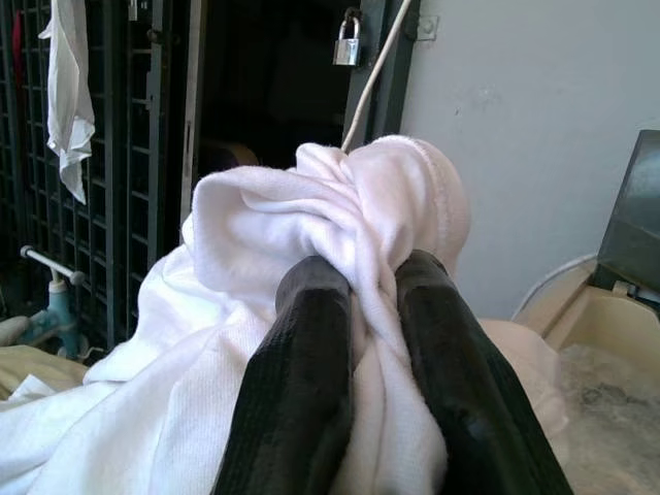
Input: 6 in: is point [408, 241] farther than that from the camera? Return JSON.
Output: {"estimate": false}
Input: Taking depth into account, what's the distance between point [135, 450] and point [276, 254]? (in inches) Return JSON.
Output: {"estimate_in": 2.0}
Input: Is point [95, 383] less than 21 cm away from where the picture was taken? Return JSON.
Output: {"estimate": true}
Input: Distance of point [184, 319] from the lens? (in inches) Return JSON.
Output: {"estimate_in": 4.8}
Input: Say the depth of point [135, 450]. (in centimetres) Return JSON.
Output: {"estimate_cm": 8.8}
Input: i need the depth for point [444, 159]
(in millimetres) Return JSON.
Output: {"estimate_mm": 114}
